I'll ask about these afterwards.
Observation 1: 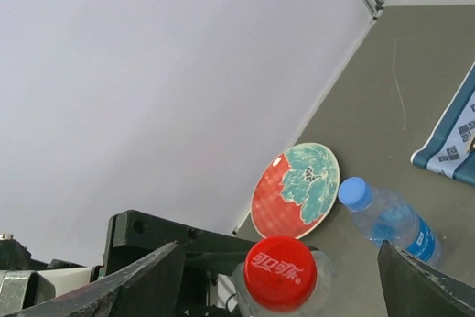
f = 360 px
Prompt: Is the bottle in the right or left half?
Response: right

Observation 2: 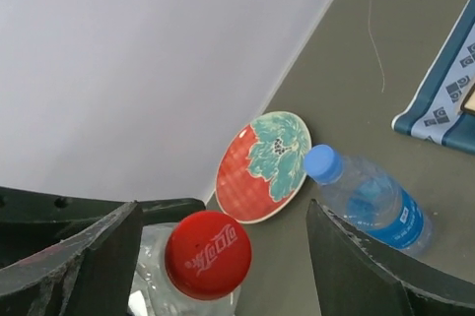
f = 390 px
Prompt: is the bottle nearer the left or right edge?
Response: right

